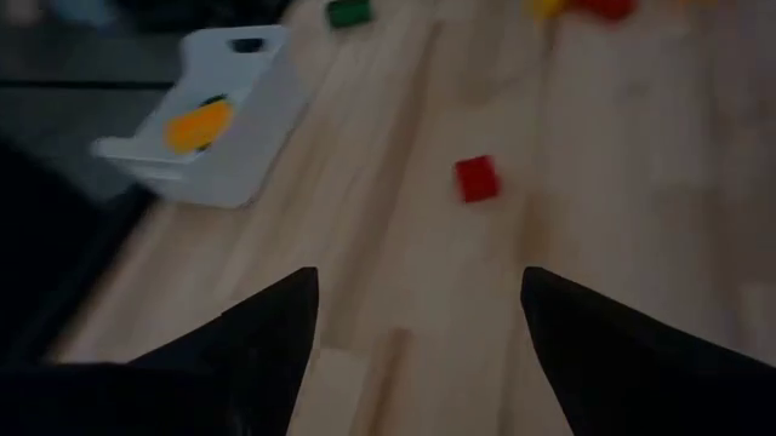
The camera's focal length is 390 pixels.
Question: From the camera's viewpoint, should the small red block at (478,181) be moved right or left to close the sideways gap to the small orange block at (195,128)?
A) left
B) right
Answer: A) left

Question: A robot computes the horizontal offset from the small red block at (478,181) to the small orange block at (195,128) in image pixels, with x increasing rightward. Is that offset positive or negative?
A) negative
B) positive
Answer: A) negative

